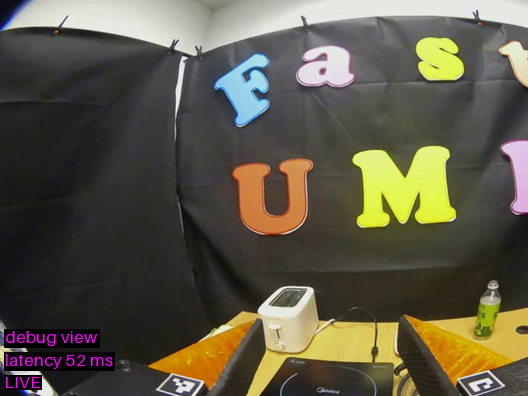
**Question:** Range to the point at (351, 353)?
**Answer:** 566 millimetres

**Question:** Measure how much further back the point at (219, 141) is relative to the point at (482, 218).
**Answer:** 461 millimetres

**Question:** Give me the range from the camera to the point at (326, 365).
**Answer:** 476 millimetres

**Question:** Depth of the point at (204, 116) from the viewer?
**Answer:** 1147 millimetres

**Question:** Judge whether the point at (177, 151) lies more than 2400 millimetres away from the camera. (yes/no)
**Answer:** No

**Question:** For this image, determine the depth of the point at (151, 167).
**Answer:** 1038 millimetres

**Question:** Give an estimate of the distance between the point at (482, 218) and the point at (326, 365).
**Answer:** 707 millimetres

